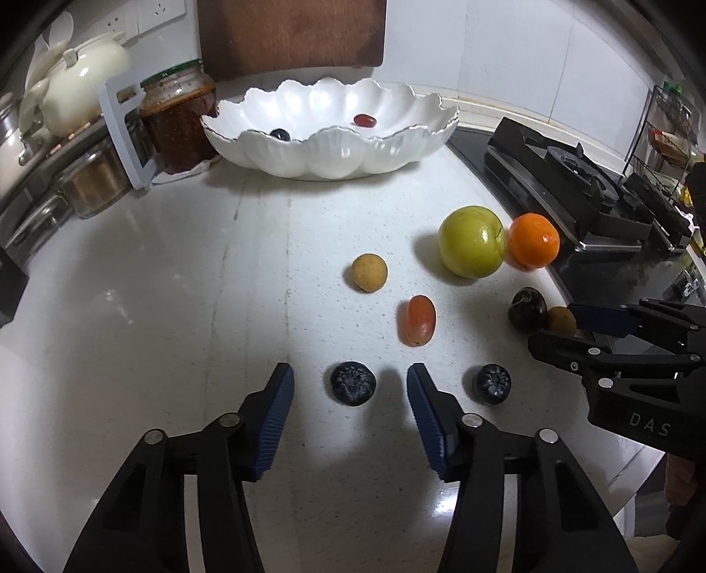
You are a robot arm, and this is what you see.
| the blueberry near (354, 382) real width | 2.2 cm. |
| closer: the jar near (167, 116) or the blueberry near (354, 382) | The blueberry. |
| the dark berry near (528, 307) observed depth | 14.0 cm. |
